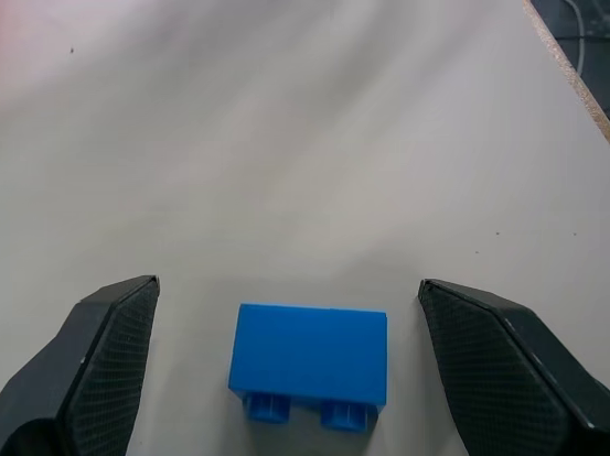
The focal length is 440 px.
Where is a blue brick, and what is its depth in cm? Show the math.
Pixel: (309, 356)
Opposite edges: (230, 363), (387, 372)
Span in pixels = sqrt((387 - 230)^2 + (372 - 363)^2) = 157 px
Real span: about 3.0 cm
Depth = focal length * real span / span in pixels = 440 * 3.0 / 157 = 8.4 cm
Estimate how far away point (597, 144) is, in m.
0.114
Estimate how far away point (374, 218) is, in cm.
11.6
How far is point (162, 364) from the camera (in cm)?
10.6
